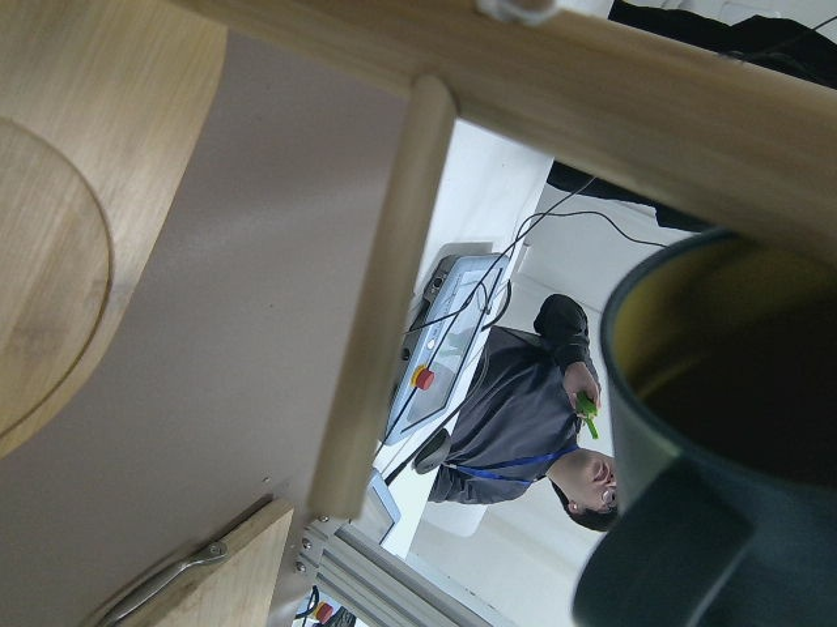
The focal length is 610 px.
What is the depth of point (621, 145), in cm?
10.7
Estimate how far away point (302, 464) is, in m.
0.464
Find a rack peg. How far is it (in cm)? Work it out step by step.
Location: (379, 302)
Opposite edges: (332, 516), (442, 84)
Apparent span = √((442 − 332)² + (516 − 84)²) = 446 px
Actual span ≈ 8.5 cm
Depth = focal length × actual span ÷ apparent span = 610 × 8.5 ÷ 446 = 11.6 cm
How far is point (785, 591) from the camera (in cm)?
9.8
